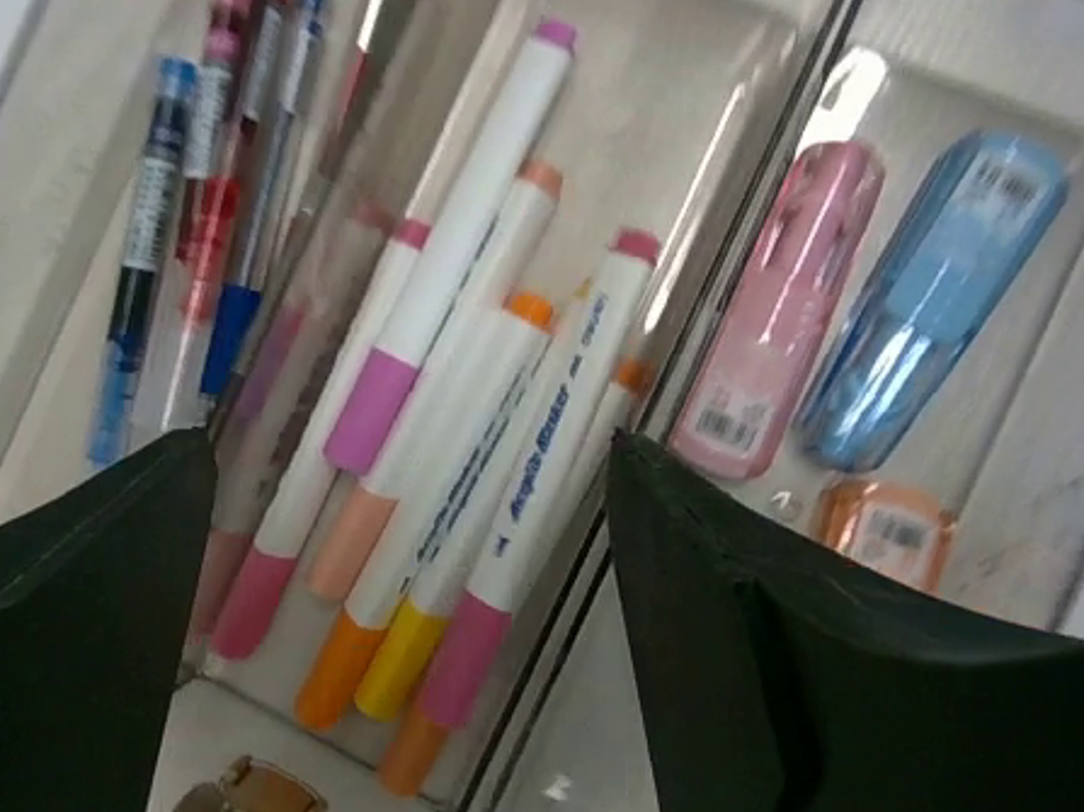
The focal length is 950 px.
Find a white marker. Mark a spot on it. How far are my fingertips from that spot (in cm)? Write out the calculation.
Where the fingertips would meet: at (400, 454), depth ≈ 14.9 cm
White marker: at (517, 115), depth ≈ 23.6 cm
Forward = object depth - fingertip depth = 23.6 - 14.9 = 8.7 cm
Right of the fingertips ≈ 2.5 cm
Down from the fingertips ≈ -7.3 cm
Total distance = √(forward² + right² + down²) = √(8.7² + 2.5² + (-7.3)²) = 11.6 cm
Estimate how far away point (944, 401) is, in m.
0.23
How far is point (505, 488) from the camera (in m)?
0.23
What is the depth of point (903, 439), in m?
0.23
